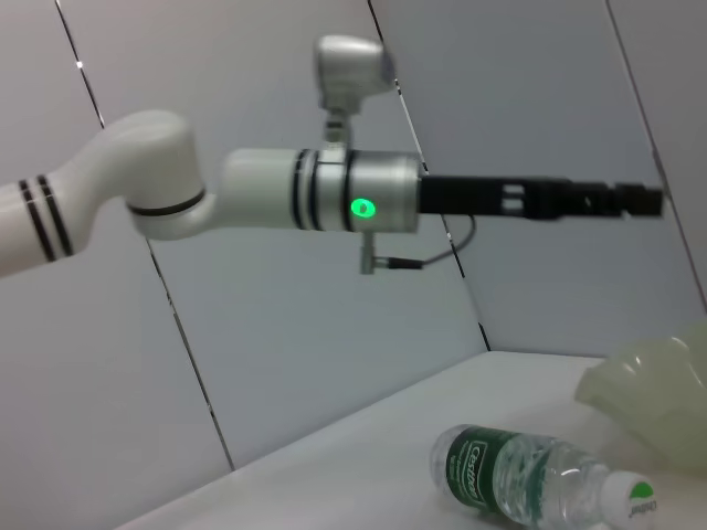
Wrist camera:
Would you say point x=605, y=419 sits under 30 cm away from the camera? (Y/N)
Answer: N
how far away is point x=684, y=89 from the camera in this shot
Answer: 56.3 cm
How far is point x=303, y=278 located from point x=114, y=505?
Answer: 36.0 cm
Estimate the real-world distance between point x=487, y=419 and point x=503, y=25.
Answer: 42.4 cm
How far away from the viewer does point x=225, y=430 sit?
Answer: 86.8 cm
How far into the scene is point x=303, y=278, counting from the camera?
Answer: 91.1 cm
Say the depth of point x=503, y=25.
Answer: 73.2 cm
How far back from the lens is point x=114, y=505?
Answer: 80.9 cm
